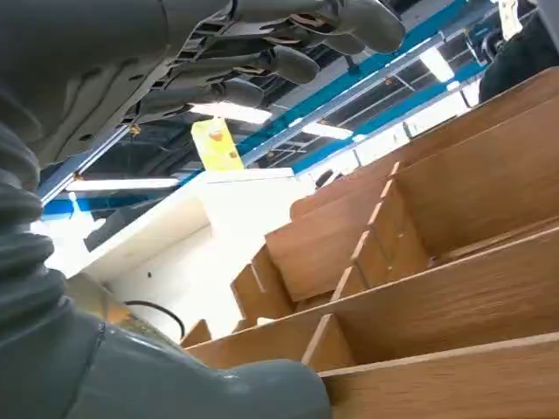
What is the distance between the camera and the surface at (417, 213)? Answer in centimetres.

21.0 centimeters

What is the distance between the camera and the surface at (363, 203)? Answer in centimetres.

21.8 centimeters

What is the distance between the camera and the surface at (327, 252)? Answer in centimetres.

23.8 centimeters

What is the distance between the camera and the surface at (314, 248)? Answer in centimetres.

24.2 centimeters

